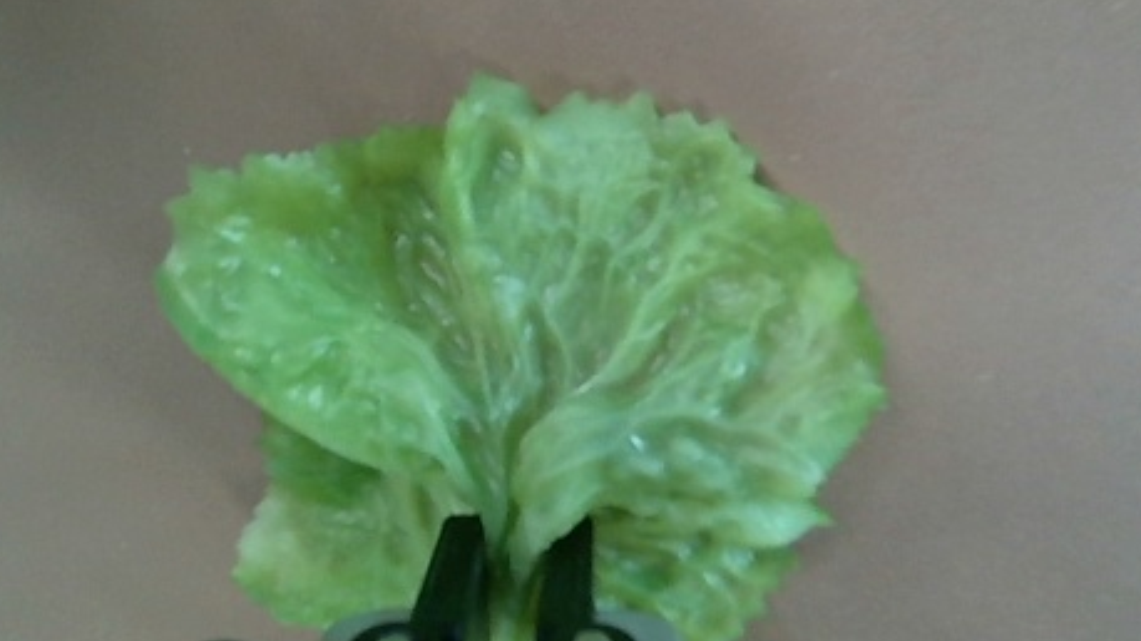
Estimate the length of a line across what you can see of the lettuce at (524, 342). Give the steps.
True size ≈ 11.3 cm
Edge pixels: (266, 608), (729, 133)
Size in pixels = √((729 − 266)² + (608 − 133)²) = 663 px
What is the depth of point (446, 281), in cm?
15.3
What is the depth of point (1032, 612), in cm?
15.1
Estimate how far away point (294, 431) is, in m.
0.165
